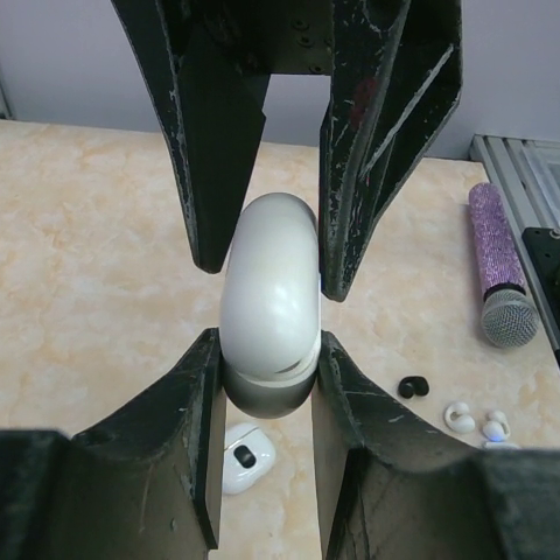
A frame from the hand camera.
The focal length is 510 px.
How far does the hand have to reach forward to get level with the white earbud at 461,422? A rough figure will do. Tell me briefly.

Looks like 106 mm.

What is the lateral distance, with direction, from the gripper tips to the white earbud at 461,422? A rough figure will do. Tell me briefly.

Maybe 167 mm to the right.

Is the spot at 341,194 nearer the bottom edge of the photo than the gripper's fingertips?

No.

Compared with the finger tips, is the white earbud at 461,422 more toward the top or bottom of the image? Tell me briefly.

The white earbud at 461,422 is closer to the bottom edge than the finger tips.

